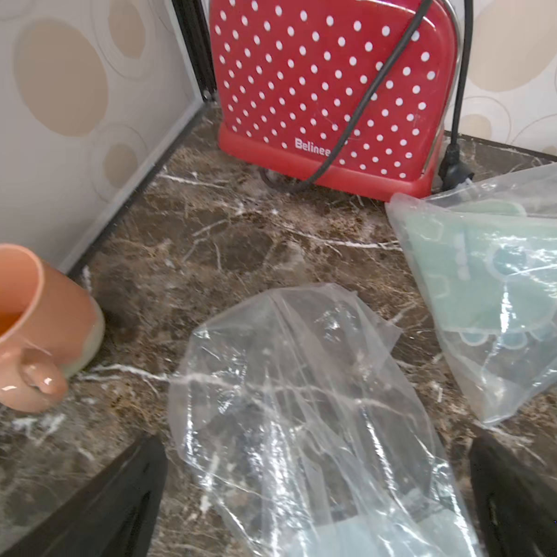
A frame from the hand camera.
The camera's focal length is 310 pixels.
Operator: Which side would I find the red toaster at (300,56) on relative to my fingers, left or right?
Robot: Left.
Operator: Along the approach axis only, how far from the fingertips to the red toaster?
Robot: 0.284 meters.
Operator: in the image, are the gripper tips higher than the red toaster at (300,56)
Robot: No.
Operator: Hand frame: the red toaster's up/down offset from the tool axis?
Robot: 0.130 meters up.
